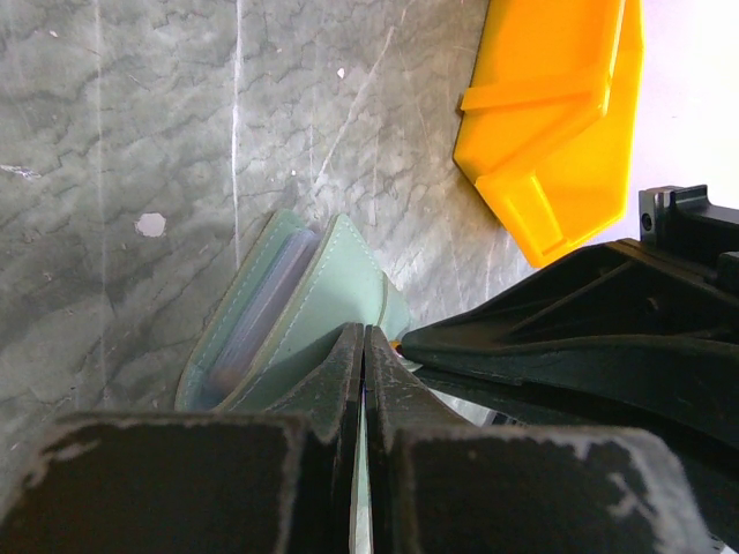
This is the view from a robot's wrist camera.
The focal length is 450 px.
Q: Is it the spot at x=99, y=278 or the spot at x=529, y=285 that's closer to the camera? Format: JSON
A: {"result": "spot at x=99, y=278"}
Q: Estimate depth: the spot at x=648, y=156. In centimeters, please. Format: JSON
A: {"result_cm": 49.8}
Q: The spot at x=262, y=226 — depth, in centimeters? Format: JSON
A: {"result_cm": 14.9}
Q: What's the distance to the spot at x=158, y=129 from the camera position, in centimeters? Format: JSON
A: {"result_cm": 11.7}
Q: How far is the spot at x=99, y=278 away from the spot at x=262, y=226, in centimeters? Format: JSON
A: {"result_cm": 5.3}
